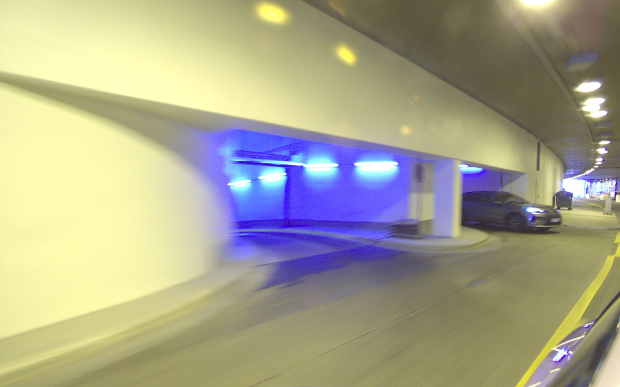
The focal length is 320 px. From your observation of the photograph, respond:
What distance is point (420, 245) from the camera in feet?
28.2

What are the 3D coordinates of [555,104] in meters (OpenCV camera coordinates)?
(8.79, -2.91, 11.29)

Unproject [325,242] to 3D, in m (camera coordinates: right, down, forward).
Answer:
(0.57, 1.50, 9.43)

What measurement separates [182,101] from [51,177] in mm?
1565

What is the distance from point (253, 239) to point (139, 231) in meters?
6.53

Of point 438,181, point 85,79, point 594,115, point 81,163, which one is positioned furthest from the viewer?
point 594,115

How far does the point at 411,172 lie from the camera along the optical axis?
1075 centimetres

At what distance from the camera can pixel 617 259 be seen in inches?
282

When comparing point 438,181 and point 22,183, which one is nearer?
point 22,183

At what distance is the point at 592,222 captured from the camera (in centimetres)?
1405

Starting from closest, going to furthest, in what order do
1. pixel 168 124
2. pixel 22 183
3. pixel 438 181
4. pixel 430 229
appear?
pixel 22 183
pixel 168 124
pixel 438 181
pixel 430 229

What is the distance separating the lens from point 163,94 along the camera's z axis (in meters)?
3.78

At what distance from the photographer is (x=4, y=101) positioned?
2939 millimetres

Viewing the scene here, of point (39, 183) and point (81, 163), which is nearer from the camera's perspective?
point (39, 183)

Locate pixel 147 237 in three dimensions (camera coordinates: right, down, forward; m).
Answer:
(-2.09, 0.60, 4.22)

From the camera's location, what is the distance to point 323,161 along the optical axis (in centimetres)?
1314

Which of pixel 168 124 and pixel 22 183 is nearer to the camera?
pixel 22 183

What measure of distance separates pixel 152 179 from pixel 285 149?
348 inches

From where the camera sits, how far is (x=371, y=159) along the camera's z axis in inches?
459

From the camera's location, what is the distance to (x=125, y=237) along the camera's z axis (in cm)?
394

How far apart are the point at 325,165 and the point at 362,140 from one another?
6.59 metres

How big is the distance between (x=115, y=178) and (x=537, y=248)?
960 cm

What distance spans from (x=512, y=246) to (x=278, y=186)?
30.8 feet
